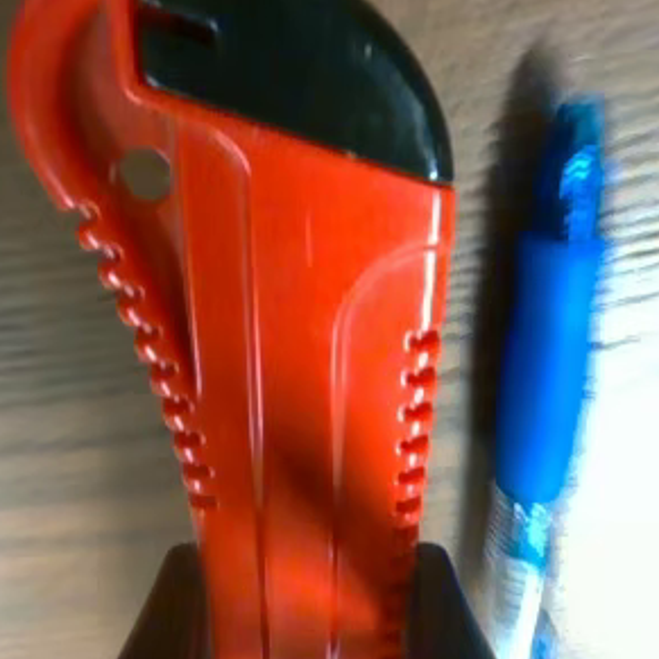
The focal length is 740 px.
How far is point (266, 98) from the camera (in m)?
0.062
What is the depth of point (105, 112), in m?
0.066
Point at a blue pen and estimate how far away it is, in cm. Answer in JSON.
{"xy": [558, 247], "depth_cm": 9.3}
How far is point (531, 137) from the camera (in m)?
0.096
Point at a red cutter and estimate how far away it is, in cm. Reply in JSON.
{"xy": [202, 53], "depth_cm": 6.2}
